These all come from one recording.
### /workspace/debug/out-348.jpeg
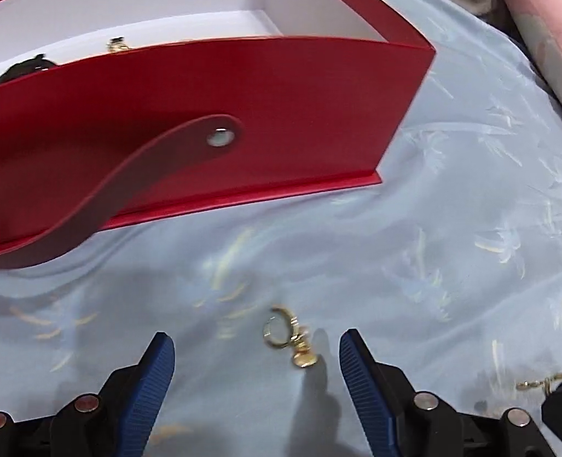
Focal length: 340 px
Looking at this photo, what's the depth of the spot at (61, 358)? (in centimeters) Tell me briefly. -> Approximately 11.8 cm.
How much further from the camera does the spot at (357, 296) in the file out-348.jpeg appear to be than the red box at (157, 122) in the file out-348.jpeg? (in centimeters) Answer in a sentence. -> Depth difference is 3.9 cm.
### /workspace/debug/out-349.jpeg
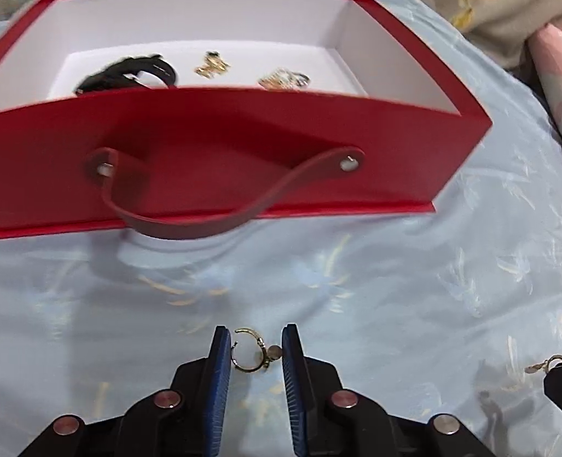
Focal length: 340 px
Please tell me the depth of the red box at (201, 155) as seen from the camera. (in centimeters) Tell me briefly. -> 16.1 cm or so.
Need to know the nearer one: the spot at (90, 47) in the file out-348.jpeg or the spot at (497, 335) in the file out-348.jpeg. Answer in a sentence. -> The spot at (497, 335) in the file out-348.jpeg is closer.
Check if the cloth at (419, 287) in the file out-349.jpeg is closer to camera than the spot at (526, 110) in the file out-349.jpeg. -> Yes
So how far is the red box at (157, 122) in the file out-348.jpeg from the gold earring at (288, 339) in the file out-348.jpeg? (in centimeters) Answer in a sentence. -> That's roughly 10.4 cm.
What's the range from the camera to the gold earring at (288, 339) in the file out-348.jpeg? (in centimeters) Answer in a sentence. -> I'd say 14.1 cm.
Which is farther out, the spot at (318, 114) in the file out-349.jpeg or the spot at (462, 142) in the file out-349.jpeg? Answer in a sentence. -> The farther one is the spot at (462, 142) in the file out-349.jpeg.
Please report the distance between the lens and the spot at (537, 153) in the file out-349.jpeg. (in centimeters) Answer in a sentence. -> It's about 38.8 cm away.
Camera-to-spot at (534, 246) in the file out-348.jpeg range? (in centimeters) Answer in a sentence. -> The spot at (534, 246) in the file out-348.jpeg sits about 19.9 cm away.
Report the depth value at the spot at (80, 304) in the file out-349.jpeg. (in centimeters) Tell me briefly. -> 15.6 cm.
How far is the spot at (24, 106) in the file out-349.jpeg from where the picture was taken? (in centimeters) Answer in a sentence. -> The spot at (24, 106) in the file out-349.jpeg sits about 10.6 cm away.
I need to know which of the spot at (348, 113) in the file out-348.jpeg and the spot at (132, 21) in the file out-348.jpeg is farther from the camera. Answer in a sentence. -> The spot at (132, 21) in the file out-348.jpeg is the more distant one.
